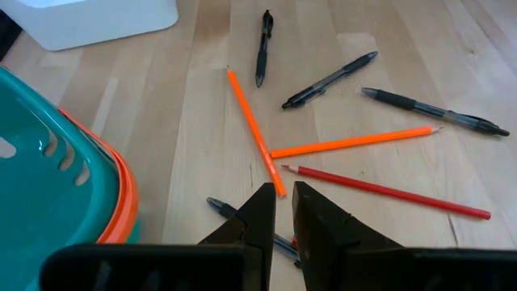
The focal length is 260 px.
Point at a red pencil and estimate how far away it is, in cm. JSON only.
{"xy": [412, 197], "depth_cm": 22.2}
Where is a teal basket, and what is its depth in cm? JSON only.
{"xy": [58, 174], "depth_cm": 24.4}
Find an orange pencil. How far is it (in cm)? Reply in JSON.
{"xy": [246, 111], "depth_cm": 27.3}
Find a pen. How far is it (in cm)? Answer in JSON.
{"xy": [317, 89], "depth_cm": 28.4}
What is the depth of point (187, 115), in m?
0.277
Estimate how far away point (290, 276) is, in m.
0.196
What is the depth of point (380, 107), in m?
0.276
